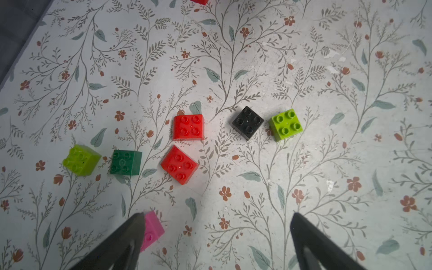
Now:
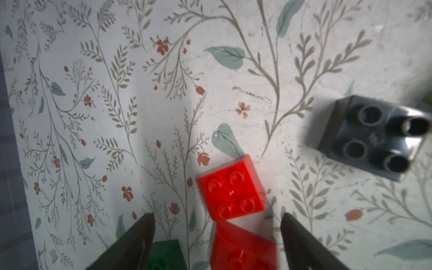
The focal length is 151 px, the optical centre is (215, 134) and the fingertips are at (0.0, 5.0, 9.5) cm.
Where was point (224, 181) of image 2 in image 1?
[189, 119]
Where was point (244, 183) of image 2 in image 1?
[198, 123]
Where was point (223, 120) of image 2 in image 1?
[199, 99]
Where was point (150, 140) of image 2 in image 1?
[154, 92]
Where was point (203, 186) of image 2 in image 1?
[177, 119]
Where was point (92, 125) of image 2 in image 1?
[116, 67]
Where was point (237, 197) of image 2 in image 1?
[192, 128]
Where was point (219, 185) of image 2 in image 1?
[186, 120]
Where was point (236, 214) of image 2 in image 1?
[188, 135]
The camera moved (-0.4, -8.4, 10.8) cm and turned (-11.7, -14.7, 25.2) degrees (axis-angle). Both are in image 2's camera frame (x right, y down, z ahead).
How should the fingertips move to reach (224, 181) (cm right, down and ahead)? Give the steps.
Match in image 1: (189, 119)
Lens distortion: small
Without the rotation = (189, 119) rotated by (11.7, 14.7, -25.2) degrees = (216, 93)
Disparity in y = 93 - 181 = -88 px
Pixels from centre = 93 - 134 = -41 px
Depth = (focal length * move down - pixels from centre * move ahead) / disparity = (151 * (-8.4) - (-41) * 10.8) / (-88) = (-1268.4 - (-442.8)) / (-88) = -825.6 / (-88) = 9.4 cm
Right of the camera ≈ 0.6 cm
Down from the camera ≈ 2.7 cm
Offset = (right, down, depth) - fingertips = (0.6, 2.7, 9.4) - (0.0, 5.0, 9.5) = (0.6, -2.3, -0.1) cm
Between the fingers? no
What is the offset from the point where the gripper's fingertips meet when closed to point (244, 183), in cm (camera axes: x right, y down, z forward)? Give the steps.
Match in image 1: (198, 123)
Lens distortion: small
Without the rotation = (198, 123) rotated by (11.7, 14.7, -25.2) degrees = (226, 92)
Disparity in y = 92 - 183 = -91 px
Pixels from centre = 92 - 134 = -42 px
Depth = (focal length * move down - pixels from centre * move ahead) / disparity = (151 * (-8.4) - (-42) * 10.8) / (-91) = (-1268.4 - (-453.6)) / (-91) = -814.8 / (-91) = 9.0 cm
Right of the camera ≈ 1.7 cm
Down from the camera ≈ 2.7 cm
Offset = (right, down, depth) - fingertips = (1.7, 2.7, 9.0) - (0.0, 5.0, 9.5) = (1.7, -2.3, -0.5) cm
Between the fingers? no
